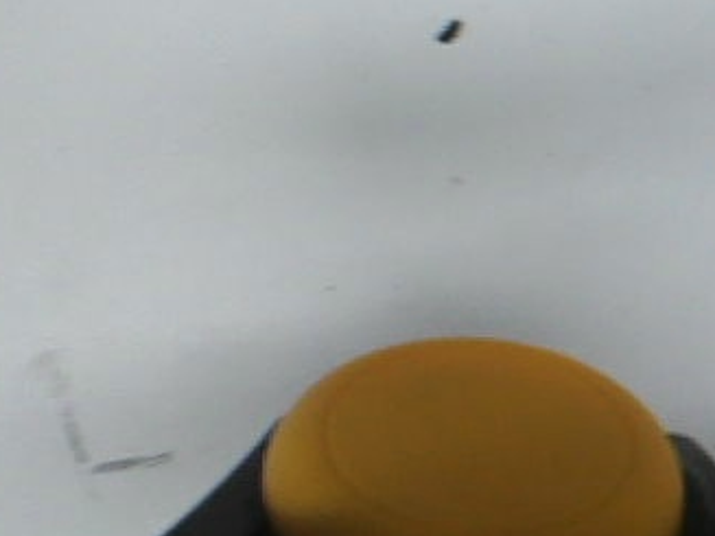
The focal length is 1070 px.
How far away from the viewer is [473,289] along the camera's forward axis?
9.13 inches

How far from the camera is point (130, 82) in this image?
236mm

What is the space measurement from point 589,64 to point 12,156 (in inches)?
4.89

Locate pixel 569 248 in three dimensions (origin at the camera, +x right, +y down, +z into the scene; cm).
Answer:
(4.6, -0.4, 22.9)

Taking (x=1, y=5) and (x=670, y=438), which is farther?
(x=1, y=5)

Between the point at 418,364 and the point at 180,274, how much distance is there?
133 millimetres

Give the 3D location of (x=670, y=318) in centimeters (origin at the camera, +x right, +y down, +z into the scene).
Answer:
(6.8, 1.1, 22.8)

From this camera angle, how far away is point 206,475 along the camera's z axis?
0.789 feet

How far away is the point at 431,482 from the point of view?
0.10m

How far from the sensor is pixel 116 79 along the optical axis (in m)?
0.24

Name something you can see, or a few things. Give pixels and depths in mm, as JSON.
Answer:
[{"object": "cap", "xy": [473, 482], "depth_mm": 96}]

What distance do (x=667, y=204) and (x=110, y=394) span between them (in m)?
0.13

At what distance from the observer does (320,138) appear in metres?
0.23

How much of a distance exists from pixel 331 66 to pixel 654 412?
0.337 ft

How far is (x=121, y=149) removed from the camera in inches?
9.34

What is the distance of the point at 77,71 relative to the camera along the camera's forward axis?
237 mm

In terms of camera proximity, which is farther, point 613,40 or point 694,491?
point 613,40
